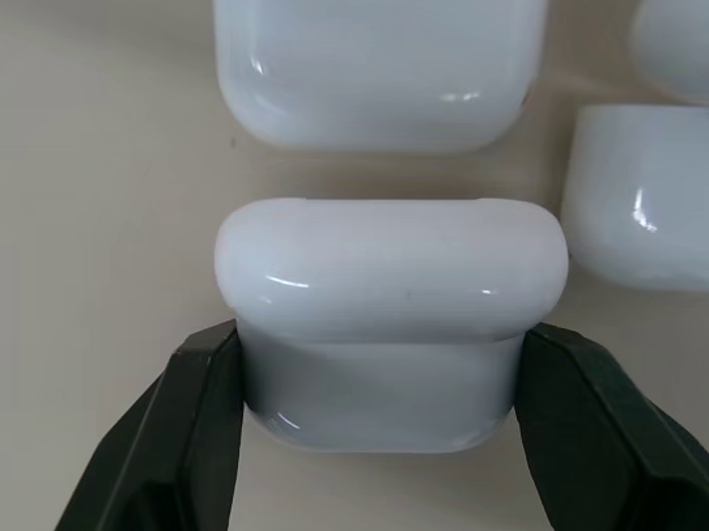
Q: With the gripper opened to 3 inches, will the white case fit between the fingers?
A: yes
